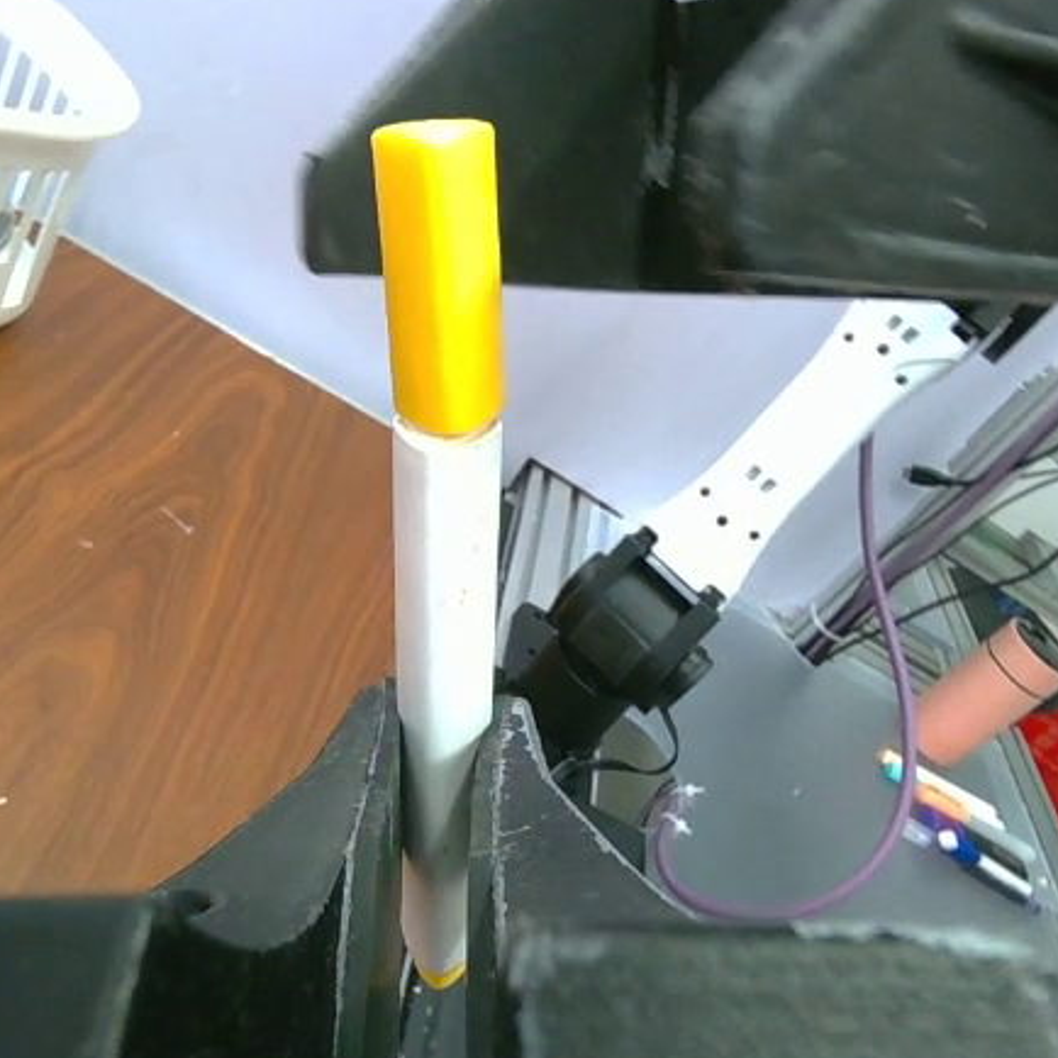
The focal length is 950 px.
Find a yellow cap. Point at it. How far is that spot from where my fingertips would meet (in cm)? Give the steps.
Where the fingertips would meet: at (445, 713), depth ≈ 14.8 cm
Yellow cap: at (437, 181), depth ≈ 9.0 cm
Ahead = object depth − fingertip depth = 9.0 − 14.8 = -5.8 cm
Right of the fingertips ≈ 0.2 cm
Down from the fingertips ≈ -6.0 cm
Distance = √(ahead² + right² + down²) = √((-5.8)² + 0.2² + (-6.0)²) = 8.3 cm
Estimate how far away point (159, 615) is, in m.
0.511
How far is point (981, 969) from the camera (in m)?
0.032
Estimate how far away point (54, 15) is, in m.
0.584
